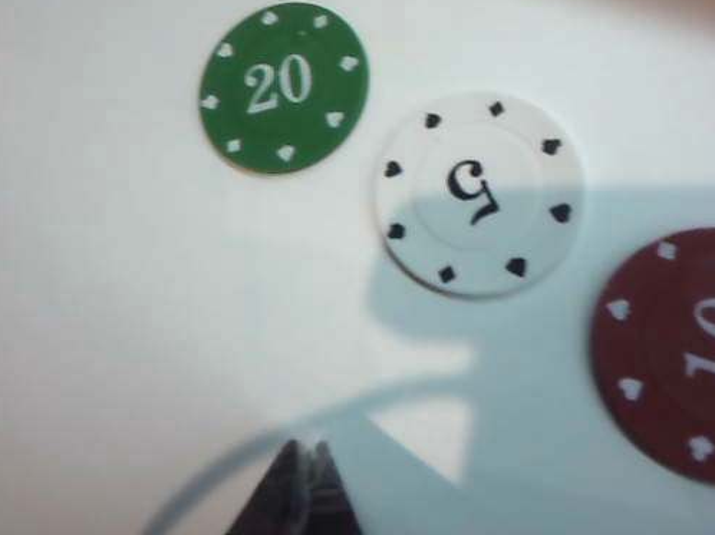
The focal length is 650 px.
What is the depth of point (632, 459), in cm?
10.4
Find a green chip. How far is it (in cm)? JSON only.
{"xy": [283, 89], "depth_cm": 14.0}
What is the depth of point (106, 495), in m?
0.13
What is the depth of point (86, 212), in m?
0.15
